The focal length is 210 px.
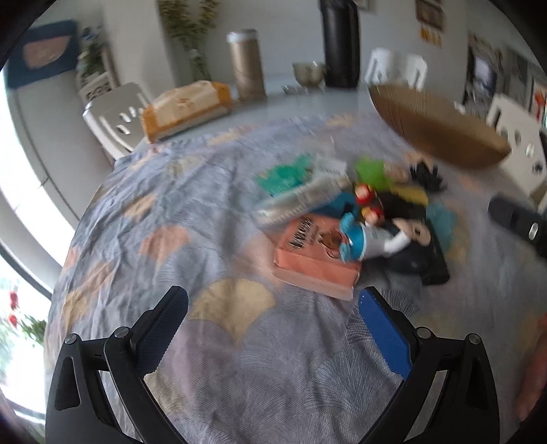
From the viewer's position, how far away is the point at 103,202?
23.6 cm

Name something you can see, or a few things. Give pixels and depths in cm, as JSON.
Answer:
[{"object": "orange box", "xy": [315, 263], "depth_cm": 12.5}, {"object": "teal spiky toy", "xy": [284, 174], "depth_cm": 17.6}, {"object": "green spiky toy", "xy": [371, 172], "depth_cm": 15.4}, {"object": "bowl", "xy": [438, 123], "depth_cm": 15.1}, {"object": "patterned tablecloth", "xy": [205, 219], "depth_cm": 18.6}, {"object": "black box", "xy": [434, 263], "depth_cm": 11.7}]

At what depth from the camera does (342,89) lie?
51.8 centimetres

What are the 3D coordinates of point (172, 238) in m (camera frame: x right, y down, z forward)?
(-0.089, 0.009, 0.175)

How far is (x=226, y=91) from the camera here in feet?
1.192

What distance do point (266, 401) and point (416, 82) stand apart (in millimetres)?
926

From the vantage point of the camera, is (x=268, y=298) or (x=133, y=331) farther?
(x=268, y=298)

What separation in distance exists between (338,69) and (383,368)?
691 millimetres

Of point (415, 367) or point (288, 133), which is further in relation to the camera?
point (288, 133)

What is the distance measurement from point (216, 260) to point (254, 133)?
0.736 ft

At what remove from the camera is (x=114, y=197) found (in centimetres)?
23.9

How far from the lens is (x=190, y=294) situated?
136 mm

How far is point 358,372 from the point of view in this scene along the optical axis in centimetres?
9.2

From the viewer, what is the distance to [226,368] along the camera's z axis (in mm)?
102

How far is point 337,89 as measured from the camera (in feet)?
1.689

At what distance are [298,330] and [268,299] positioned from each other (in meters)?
0.029

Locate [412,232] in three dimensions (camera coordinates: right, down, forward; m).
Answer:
(0.087, 0.003, 0.108)

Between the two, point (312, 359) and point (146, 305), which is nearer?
point (312, 359)
